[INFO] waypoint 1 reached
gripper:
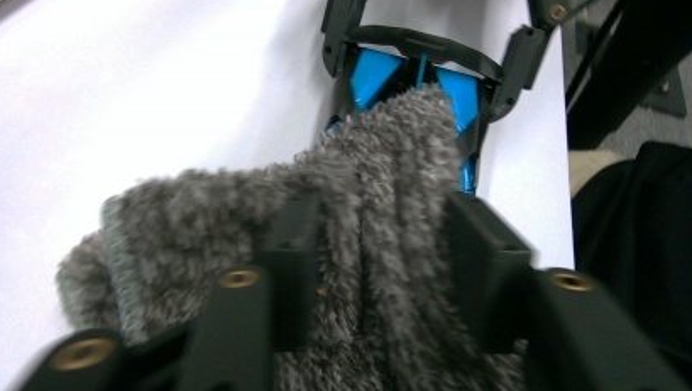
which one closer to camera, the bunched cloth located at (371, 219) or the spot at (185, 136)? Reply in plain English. Looks like the bunched cloth located at (371, 219).
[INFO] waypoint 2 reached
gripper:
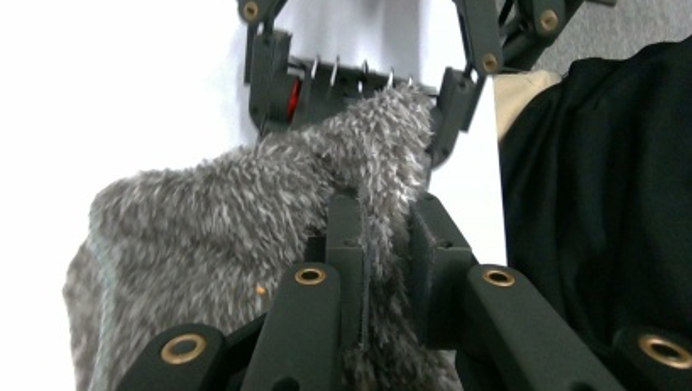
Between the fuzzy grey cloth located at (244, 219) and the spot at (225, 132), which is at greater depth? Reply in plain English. The spot at (225, 132) is farther.
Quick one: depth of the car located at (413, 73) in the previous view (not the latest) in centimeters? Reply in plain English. Estimated at 15.4cm.
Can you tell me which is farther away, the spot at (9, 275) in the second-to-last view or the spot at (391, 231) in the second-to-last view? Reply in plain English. The spot at (9, 275) in the second-to-last view.
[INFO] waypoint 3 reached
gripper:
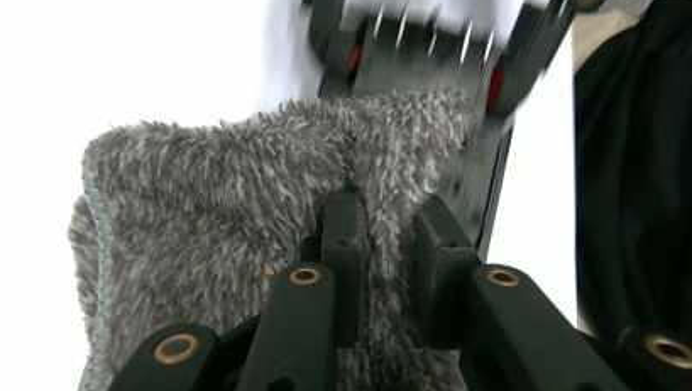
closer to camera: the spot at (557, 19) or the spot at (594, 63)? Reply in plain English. That's the spot at (557, 19).
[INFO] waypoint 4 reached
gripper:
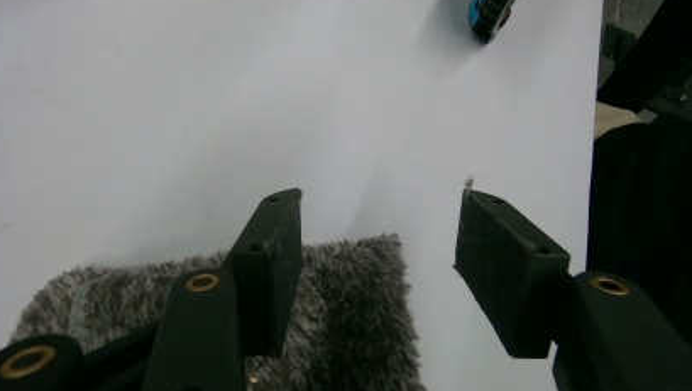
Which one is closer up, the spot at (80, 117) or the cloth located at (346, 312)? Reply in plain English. The cloth located at (346, 312) sits closer.
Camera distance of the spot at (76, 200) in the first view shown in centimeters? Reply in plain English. Looks like 14.6cm.
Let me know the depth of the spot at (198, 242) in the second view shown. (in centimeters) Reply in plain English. The camera is 9.5cm from the spot at (198, 242) in the second view shown.
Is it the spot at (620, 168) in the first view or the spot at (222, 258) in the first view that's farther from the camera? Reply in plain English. The spot at (620, 168) in the first view, I'd say.
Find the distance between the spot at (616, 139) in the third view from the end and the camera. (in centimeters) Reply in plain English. It's 25.9cm away.
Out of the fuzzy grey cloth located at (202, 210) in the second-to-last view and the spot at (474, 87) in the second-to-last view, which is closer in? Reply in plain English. The closer one is the fuzzy grey cloth located at (202, 210) in the second-to-last view.
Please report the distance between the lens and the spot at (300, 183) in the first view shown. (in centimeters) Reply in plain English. Roughly 9.6cm from the viewpoint.
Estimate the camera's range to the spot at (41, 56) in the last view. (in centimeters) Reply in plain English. Roughly 18.6cm from the viewpoint.
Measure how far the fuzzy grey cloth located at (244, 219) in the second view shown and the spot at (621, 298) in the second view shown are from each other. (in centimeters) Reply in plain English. Around 25.3cm.
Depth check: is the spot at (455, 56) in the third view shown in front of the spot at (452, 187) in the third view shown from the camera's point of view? no
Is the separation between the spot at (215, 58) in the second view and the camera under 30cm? yes
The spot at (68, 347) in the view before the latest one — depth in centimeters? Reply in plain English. Around 13.6cm.
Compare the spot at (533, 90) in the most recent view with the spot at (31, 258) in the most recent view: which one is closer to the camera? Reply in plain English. The spot at (31, 258) in the most recent view is closest.
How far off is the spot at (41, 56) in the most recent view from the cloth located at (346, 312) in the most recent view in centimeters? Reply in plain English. About 19.8cm.
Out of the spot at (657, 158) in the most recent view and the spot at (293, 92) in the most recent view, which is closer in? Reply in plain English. It's the spot at (293, 92) in the most recent view.
